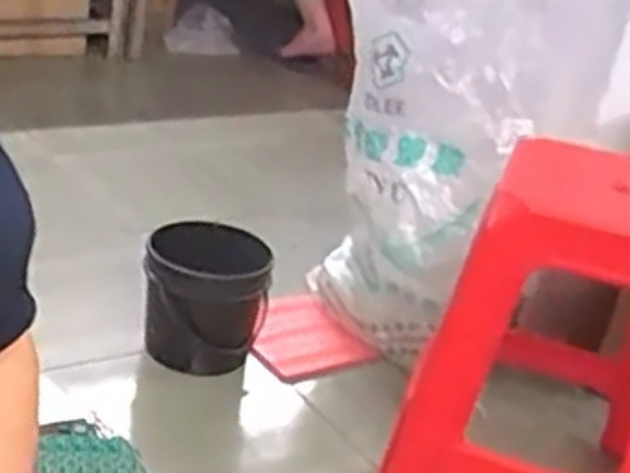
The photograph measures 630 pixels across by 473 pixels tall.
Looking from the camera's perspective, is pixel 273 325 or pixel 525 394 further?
pixel 273 325

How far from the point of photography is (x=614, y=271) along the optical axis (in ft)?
4.127

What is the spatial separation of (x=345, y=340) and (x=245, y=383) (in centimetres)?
19.8

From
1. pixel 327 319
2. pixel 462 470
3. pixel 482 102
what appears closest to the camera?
pixel 462 470

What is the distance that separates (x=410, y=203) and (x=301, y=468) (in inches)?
16.79

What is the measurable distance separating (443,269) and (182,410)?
45.2 centimetres

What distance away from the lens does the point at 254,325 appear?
1.643m

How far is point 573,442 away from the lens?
62.61 inches

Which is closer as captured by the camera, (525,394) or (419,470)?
(419,470)

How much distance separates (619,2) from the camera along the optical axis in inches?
60.58

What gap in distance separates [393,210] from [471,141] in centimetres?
15.3

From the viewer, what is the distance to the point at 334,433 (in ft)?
5.248

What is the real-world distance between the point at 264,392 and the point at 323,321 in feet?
0.664

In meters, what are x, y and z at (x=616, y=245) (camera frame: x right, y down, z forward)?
(0.325, 0.013, 1.226)

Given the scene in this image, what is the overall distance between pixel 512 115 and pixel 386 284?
0.331 m

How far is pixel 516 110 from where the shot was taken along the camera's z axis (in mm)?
1568

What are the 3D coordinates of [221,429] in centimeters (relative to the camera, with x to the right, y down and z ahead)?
(-14.3, 29.8, 163.0)

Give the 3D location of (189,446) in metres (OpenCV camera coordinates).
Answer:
(-0.191, 0.323, 1.617)

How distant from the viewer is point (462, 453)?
1312mm

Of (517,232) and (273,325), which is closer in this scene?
(517,232)

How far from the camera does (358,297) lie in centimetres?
176.8

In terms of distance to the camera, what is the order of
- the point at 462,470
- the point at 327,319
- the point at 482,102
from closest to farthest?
the point at 462,470 → the point at 482,102 → the point at 327,319

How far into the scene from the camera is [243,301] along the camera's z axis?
1.618 m
